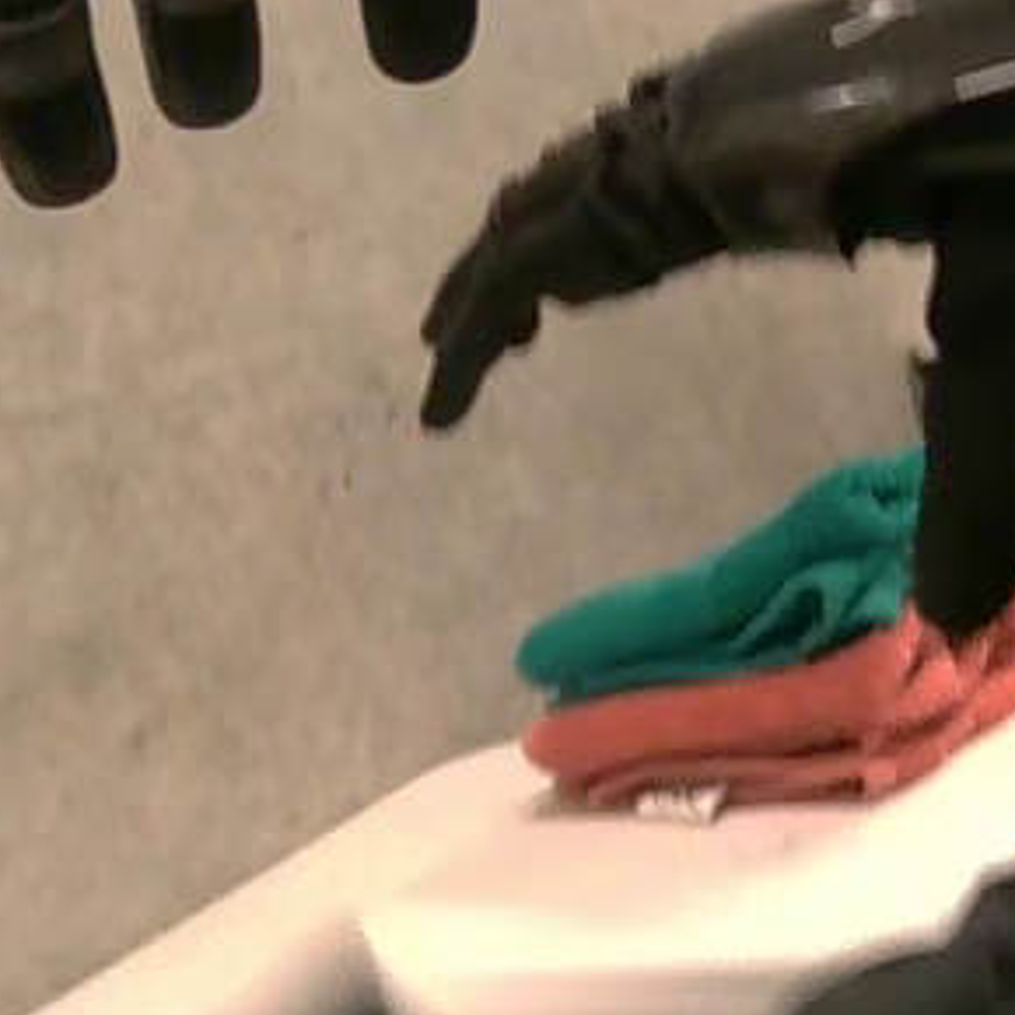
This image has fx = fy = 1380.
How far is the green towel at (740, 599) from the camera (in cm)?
58.4
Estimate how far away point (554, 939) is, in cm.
52.7
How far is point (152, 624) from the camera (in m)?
0.819
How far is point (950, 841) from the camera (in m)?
0.481
